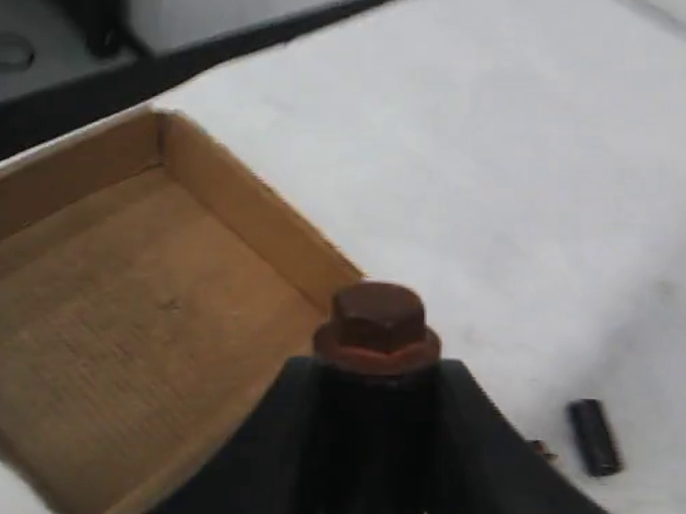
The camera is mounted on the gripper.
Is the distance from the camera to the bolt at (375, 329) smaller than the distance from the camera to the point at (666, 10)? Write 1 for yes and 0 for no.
1

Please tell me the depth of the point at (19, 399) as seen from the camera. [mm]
295 mm.

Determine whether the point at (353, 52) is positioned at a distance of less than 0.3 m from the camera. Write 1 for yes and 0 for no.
0

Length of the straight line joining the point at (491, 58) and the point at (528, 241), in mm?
203 mm.

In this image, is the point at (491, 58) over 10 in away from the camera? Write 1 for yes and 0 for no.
1

